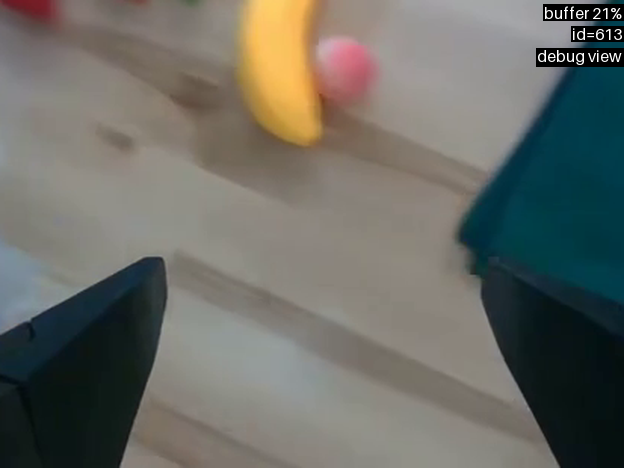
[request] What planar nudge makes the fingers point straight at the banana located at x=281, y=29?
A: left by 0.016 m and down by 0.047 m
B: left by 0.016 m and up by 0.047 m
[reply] B
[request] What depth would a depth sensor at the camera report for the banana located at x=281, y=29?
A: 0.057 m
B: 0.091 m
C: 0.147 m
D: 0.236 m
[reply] D
